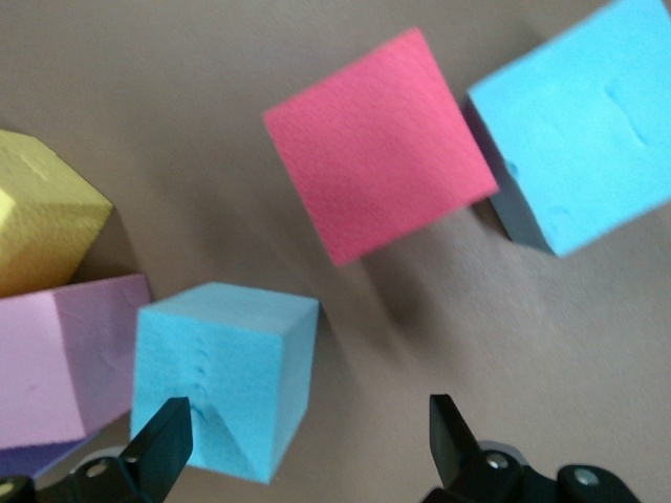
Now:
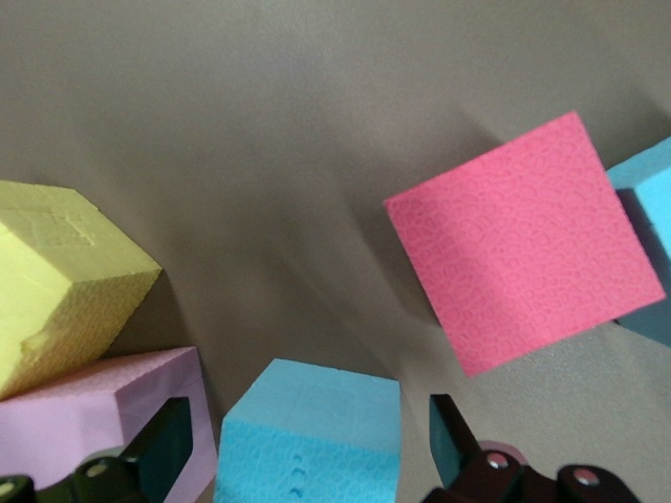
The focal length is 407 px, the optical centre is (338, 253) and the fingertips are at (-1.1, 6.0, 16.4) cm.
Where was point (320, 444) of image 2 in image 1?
[219, 328]
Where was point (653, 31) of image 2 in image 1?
out of view
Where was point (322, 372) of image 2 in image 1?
[249, 291]
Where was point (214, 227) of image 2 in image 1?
[157, 167]
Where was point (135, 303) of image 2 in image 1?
[90, 236]
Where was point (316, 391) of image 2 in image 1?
[235, 301]
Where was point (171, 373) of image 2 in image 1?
[116, 291]
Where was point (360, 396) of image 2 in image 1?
[274, 305]
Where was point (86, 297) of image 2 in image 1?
[33, 218]
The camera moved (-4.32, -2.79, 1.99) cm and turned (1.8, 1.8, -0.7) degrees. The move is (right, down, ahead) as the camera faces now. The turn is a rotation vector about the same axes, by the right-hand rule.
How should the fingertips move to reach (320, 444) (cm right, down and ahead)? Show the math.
In image 1: (219, 328)
Lens distortion: small
Without the rotation = (219, 328) rotated by (-1.8, -1.8, 0.7) degrees = (203, 341)
Disparity in x = 203 - 320 = -117 px
Pixels from centre = 203 - 338 = -135 px
Depth = (focal length * move right - pixels from centre * move ahead) / disparity = (407 * (-4.32) - (-135) * 1.99) / (-117) = (-1758.24 - (-268.65)) / (-117) = -1489.59 / (-117) = 12.7 cm
Right of the camera = (x - centre x) * depth / focal length = (320 - 338) * 12.7 / 407 = -0.6 cm
Down from the camera = (y - centre y) * depth / focal length = (444 - 253) * 12.7 / 407 = 6.0 cm
Offset = (right, down, depth) - fingertips = (-0.6, 6.0, 12.7) - (-1.1, 6.0, 16.4) = (0.5, 0.0, -3.7) cm
Would closing now pinch that exact spot? maybe
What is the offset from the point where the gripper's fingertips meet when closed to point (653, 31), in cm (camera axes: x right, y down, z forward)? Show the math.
In image 1: out of view, so can't triangulate
Depth ~ 15.9 cm
Right of the camera = (x - centre x) * depth / focal length = (653 - 338) * 15.9 / 407 = 12.3 cm
Down from the camera = (y - centre y) * depth / focal length = (31 - 253) * 15.9 / 407 = -8.7 cm
Offset = (right, down, depth) - fingertips = (12.3, -8.7, 15.9) - (-1.1, 6.0, 16.4) = (13.4, -14.7, -0.5) cm
Would closing now pinch that exact spot? no
